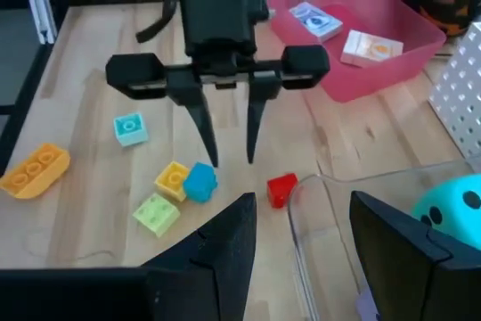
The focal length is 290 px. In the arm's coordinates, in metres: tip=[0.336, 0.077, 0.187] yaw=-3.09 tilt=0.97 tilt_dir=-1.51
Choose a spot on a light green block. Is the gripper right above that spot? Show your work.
Light green block: pixel (157, 214)
Where the gripper would land: (295, 301)
Offset right in the picture ~ -0.138 m
Offset up in the picture ~ 0.074 m
Picture right, in the arm's axes = (cos(yaw), sin(yaw)) = (cos(-3.09), sin(-3.09)) = (-0.999, -0.052)
Picture up, in the arm's axes = (-sin(yaw), cos(yaw)) = (0.052, -0.999)
Move = offset right * picture right + offset up * picture up = -0.138 * (-0.999, -0.052) + 0.074 * (0.052, -0.999) = (0.142, -0.067) m
New position = tip + move = (0.336, 0.077) + (0.142, -0.067) = (0.478, 0.010) m
Distance to move = sqrt(0.142**2 + (-0.067)**2) = 0.157 m
Lined up (within 0.02 m)? 0.157 >= 0.02, so no
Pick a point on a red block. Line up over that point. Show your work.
Red block: pixel (281, 189)
Where the gripper would land: (295, 301)
Offset right in the picture ~ -0.013 m
Offset up in the picture ~ 0.102 m
Picture right, in the arm's axes = (cos(yaw), sin(yaw)) = (cos(-3.09), sin(-3.09)) = (-0.999, -0.052)
Picture up, in the arm's axes = (-sin(yaw), cos(yaw)) = (0.052, -0.999)
Move = offset right * picture right + offset up * picture up = -0.013 * (-0.999, -0.052) + 0.102 * (0.052, -0.999) = (0.018, -0.101) m
New position = tip + move = (0.336, 0.077) + (0.018, -0.101) = (0.354, -0.024) m
Distance to move = sqrt(0.018**2 + (-0.101)**2) = 0.103 m
Lined up before moving (within 0.02 m)? 0.103 >= 0.02, so no
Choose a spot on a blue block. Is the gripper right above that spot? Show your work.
Blue block: pixel (201, 181)
Where the gripper would land: (295, 301)
Offset right in the picture ~ -0.097 m
Offset up in the picture ~ 0.108 m
Picture right, in the arm's axes = (cos(yaw), sin(yaw)) = (cos(-3.09), sin(-3.09)) = (-0.999, -0.052)
Picture up, in the arm's axes = (-sin(yaw), cos(yaw)) = (0.052, -0.999)
Move = offset right * picture right + offset up * picture up = -0.097 * (-0.999, -0.052) + 0.108 * (0.052, -0.999) = (0.103, -0.103) m
New position = tip + move = (0.336, 0.077) + (0.103, -0.103) = (0.439, -0.026) m
Distance to move = sqrt(0.103**2 + (-0.103)**2) = 0.146 m
Lined up (within 0.02 m)? 0.146 >= 0.02, so no
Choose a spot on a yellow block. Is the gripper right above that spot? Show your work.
Yellow block: pixel (172, 179)
Where the gripper would land: (295, 301)
Offset right in the picture ~ -0.132 m
Offset up in the picture ~ 0.115 m
Picture right, in the arm's axes = (cos(yaw), sin(yaw)) = (cos(-3.09), sin(-3.09)) = (-0.999, -0.052)
Picture up, in the arm's axes = (-sin(yaw), cos(yaw)) = (0.052, -0.999)
Move = offset right * picture right + offset up * picture up = -0.132 * (-0.999, -0.052) + 0.115 * (0.052, -0.999) = (0.138, -0.108) m
New position = tip + move = (0.336, 0.077) + (0.138, -0.108) = (0.474, -0.031) m
Distance to move = sqrt(0.138**2 + (-0.108)**2) = 0.175 m
Lined up (within 0.02 m)? 0.175 >= 0.02, so no
